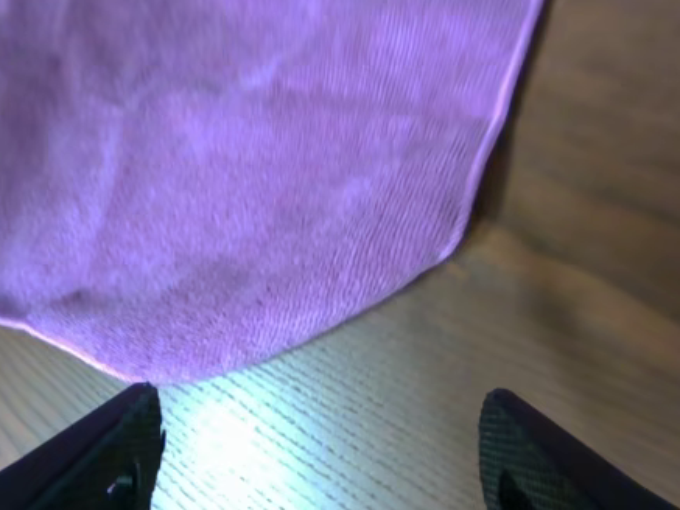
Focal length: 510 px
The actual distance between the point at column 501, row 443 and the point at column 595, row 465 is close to 2.1 cm.
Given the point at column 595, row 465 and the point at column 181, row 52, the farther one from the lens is the point at column 181, row 52.
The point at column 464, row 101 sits 19.5 cm from the camera.
